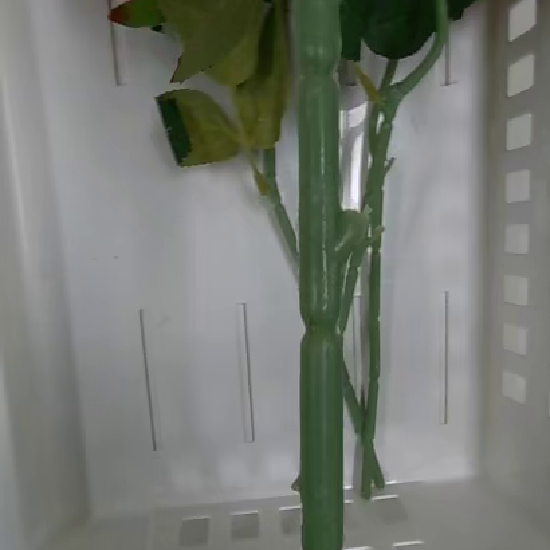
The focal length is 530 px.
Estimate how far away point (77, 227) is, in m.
0.249
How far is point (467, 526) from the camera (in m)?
0.259
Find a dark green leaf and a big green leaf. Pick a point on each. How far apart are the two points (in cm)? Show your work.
Dark green leaf: pixel (133, 14), depth ≈ 21.1 cm
Big green leaf: pixel (193, 126), depth ≈ 22.6 cm
Difference across the image ≈ 4.6 cm
Depth difference = 22.6 − 21.1 = 1.5 cm
Total distance = √(difference across the image² + depth difference²) = √(4.6² + 1.5²) = 4.8 cm
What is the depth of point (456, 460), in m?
0.296
